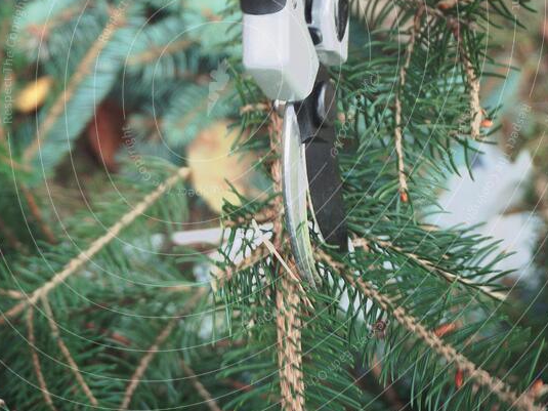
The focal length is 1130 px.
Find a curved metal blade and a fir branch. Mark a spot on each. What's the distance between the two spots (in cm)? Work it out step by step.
Curved metal blade: pixel (297, 194), depth ≈ 42.1 cm
Fir branch: pixel (291, 388), depth ≈ 43.4 cm
Gap in the image plane ≈ 7.6 cm
Depth gap = 43.4 - 42.1 = 1.3 cm
Straight-line distance = sqrt(gap in the image plane^2 + depth gap^2) = sqrt(7.6^2 + 1.3^2) = 7.7 cm
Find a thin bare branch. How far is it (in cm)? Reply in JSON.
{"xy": [92, 247], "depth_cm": 48.7}
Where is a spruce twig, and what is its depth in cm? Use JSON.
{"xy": [440, 344], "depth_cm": 42.6}
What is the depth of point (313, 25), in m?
0.433
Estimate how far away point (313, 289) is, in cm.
43.3
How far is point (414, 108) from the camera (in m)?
0.453
